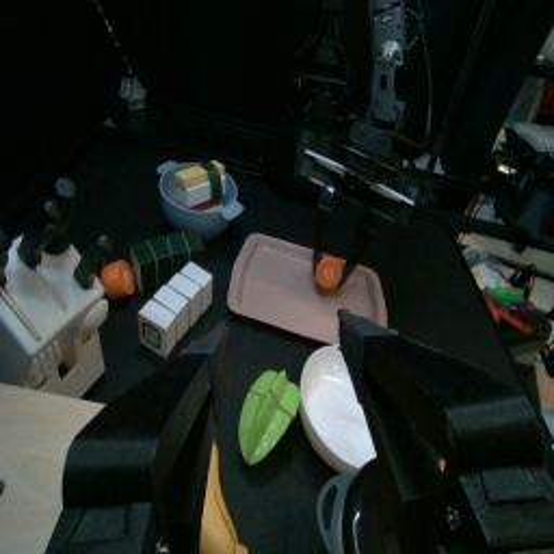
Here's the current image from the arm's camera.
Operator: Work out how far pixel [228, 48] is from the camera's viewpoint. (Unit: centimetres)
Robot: The camera is 82.5 cm from pixel [228, 48].
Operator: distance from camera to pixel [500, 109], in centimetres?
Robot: Around 77.5 cm.
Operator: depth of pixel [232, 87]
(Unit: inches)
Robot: Estimated at 34.2 in.
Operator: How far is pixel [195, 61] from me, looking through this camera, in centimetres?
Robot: 84.7 cm from the camera.
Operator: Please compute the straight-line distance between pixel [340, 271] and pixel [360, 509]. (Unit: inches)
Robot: They're about 11.7 in apart.
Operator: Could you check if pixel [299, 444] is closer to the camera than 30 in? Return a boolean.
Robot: true
